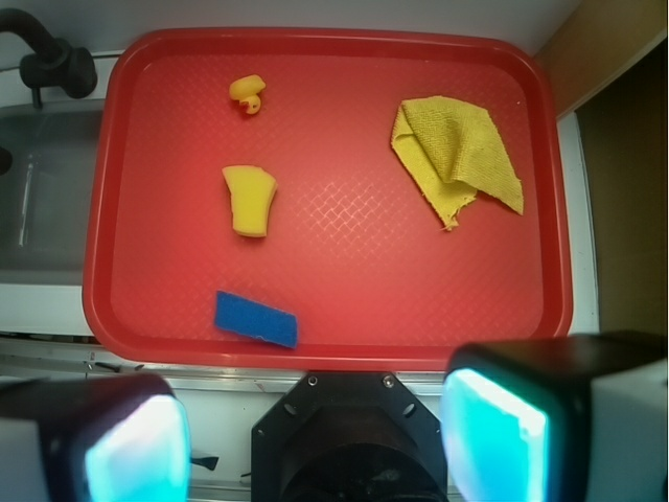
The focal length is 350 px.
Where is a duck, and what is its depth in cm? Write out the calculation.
Pixel: (247, 92)
Edges: (239, 104), (261, 78)
Size in the image = sqrt((261 - 239)**2 + (104 - 78)**2) = 34 px
Physical size ~ 2.9 cm
Depth = focal length * physical size / size in the image = 350 * 2.9 / 34 = 29.9 cm
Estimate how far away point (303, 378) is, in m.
0.276
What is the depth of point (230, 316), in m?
0.279
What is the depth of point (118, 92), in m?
0.306
